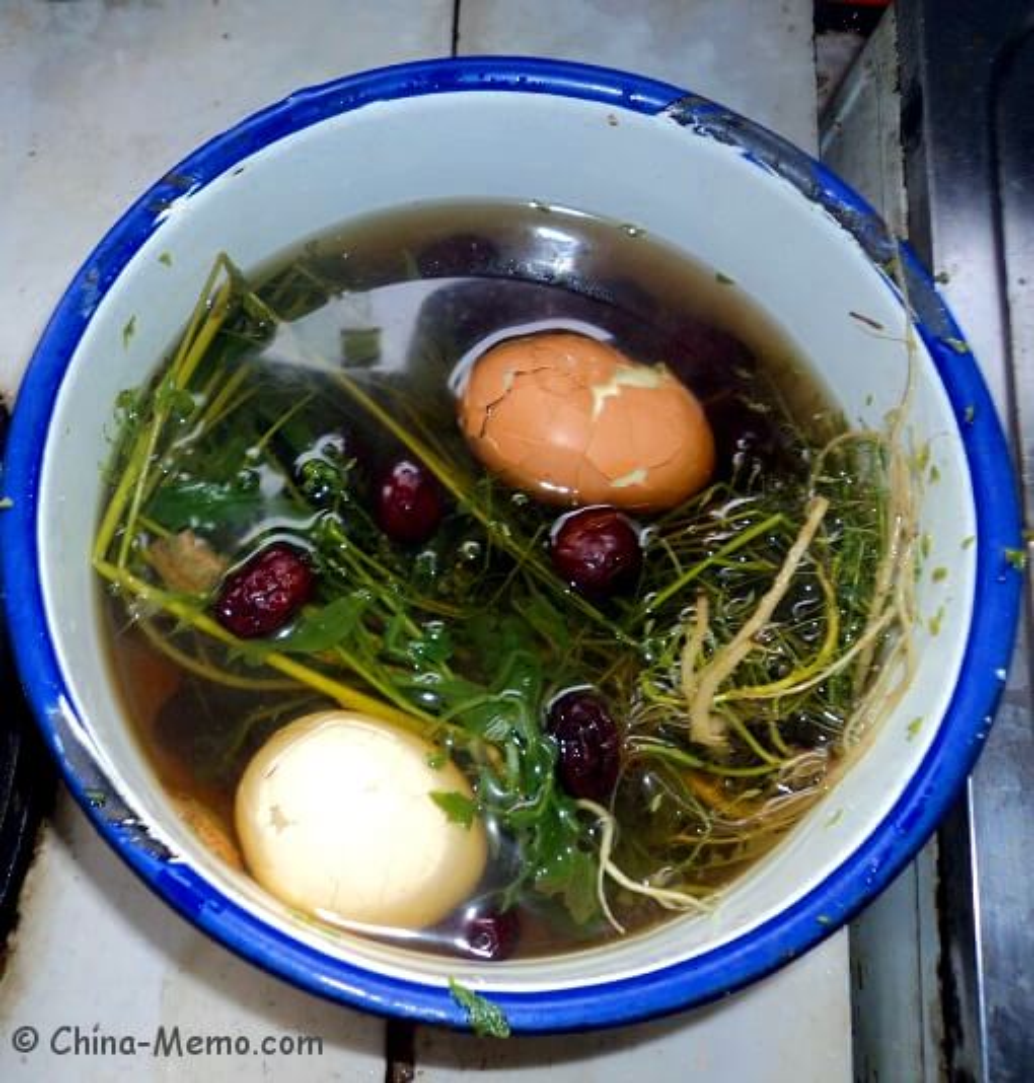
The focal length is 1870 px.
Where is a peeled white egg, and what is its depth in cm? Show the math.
Location: (357, 824)
Edge pixels: (248, 765), (475, 885)
Apparent size = √((475 − 248)² + (885 − 765)²) = 257 px
Actual size ≈ 5.4 cm
Distance from the camera = focal length × actual size ÷ apparent size = 1870 × 5.4 ÷ 257 = 39.3 cm
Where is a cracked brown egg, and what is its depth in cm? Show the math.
Location: (584, 424)
Edge pixels: (465, 386), (712, 463)
Apparent size = √((712 − 465)² + (463 − 386)²) = 259 px
Actual size ≈ 5.8 cm
Distance from the camera = focal length × actual size ÷ apparent size = 1870 × 5.8 ÷ 259 = 41.9 cm
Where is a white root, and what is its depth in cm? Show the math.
Location: (747, 635)
Edge pixels: (692, 737), (824, 497)
Apparent size = √((824 − 692)² + (737 − 497)²) = 274 px
Actual size ≈ 5.8 cm
Distance from the camera = focal length × actual size ÷ apparent size = 1870 × 5.8 ÷ 274 = 39.6 cm
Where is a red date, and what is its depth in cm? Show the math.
Location: (584, 745)
Edge pixels: (574, 692), (597, 800)
Apparent size = √((597 − 574)² + (800 − 692)²) = 110 px
Actual size ≈ 2.4 cm
Distance from the camera = focal length × actual size ÷ apparent size = 1870 × 2.4 ÷ 110 = 40.8 cm
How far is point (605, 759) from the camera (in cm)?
40.4
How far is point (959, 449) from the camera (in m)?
0.370
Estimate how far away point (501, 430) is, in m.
0.422
